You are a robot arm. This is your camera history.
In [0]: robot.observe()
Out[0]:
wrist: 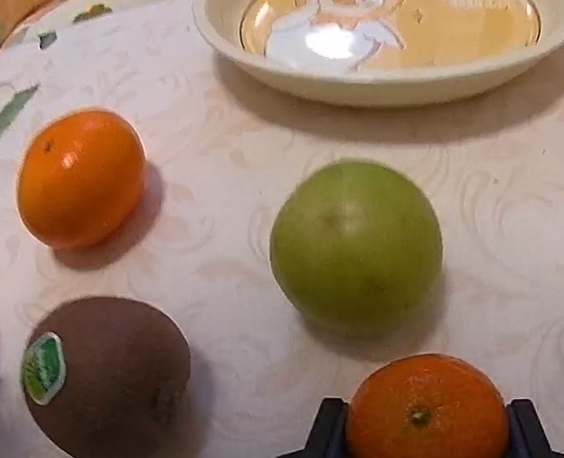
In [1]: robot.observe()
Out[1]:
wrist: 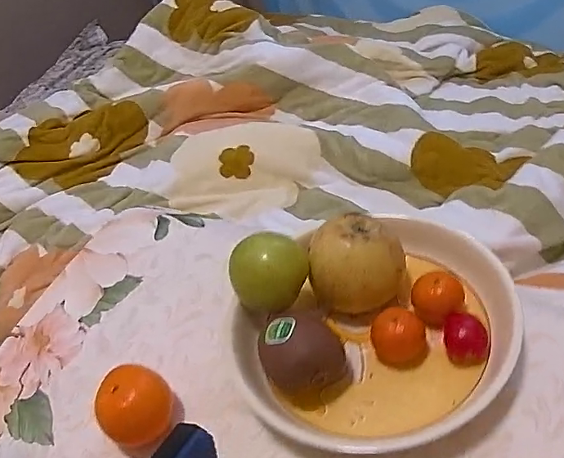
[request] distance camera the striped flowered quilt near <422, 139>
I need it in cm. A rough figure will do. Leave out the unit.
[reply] 77
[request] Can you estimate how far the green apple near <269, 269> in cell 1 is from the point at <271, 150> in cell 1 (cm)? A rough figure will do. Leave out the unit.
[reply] 55
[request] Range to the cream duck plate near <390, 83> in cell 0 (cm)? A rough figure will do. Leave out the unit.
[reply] 18
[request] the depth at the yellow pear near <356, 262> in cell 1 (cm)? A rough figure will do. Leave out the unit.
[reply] 33
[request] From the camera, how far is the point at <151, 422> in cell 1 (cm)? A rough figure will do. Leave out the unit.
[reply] 31
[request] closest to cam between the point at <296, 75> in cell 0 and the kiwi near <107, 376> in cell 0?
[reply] kiwi near <107, 376> in cell 0
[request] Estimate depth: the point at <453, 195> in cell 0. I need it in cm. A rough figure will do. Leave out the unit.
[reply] 18
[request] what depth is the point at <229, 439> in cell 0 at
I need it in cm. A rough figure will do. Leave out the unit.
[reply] 15
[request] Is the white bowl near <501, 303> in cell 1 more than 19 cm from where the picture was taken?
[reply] Yes
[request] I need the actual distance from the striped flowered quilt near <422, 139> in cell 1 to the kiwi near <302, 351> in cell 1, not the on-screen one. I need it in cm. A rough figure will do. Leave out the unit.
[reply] 56
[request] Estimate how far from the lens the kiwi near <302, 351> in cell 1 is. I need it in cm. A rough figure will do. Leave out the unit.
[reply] 30
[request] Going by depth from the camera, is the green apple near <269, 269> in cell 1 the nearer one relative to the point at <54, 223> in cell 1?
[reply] Yes
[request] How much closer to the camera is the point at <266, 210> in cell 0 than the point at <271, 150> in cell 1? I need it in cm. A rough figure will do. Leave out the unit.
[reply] 66
